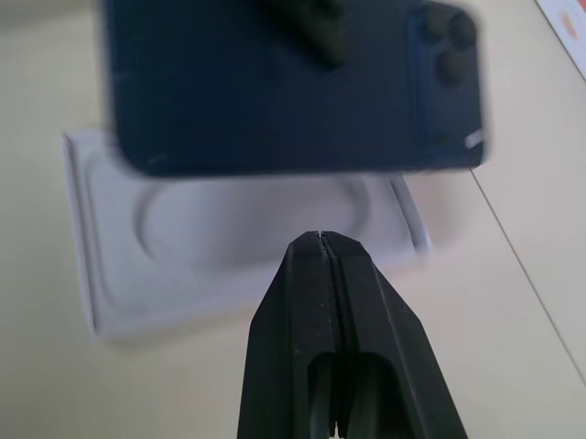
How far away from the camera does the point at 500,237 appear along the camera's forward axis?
0.252 metres

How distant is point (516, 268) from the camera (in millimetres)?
249

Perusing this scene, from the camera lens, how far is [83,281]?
161 millimetres

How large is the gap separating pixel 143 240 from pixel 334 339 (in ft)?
0.454

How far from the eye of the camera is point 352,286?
0.067m

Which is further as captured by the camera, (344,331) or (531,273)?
(531,273)

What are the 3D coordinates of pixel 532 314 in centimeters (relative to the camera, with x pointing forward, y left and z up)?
(24.3, -16.6, -6.5)

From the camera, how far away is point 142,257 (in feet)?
0.564

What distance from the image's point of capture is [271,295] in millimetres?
71

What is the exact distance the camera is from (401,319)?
0.212 ft

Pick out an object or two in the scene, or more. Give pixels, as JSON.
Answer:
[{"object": "phone", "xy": [274, 92]}, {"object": "insert", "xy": [229, 256]}]

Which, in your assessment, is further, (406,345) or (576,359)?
(576,359)

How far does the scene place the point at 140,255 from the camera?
172 millimetres

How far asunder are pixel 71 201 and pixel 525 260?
28.6 cm

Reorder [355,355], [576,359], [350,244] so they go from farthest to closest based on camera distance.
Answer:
[576,359]
[350,244]
[355,355]

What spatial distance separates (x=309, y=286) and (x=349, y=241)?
0.019 meters

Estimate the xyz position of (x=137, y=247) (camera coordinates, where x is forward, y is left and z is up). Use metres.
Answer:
(0.173, 0.072, -0.014)
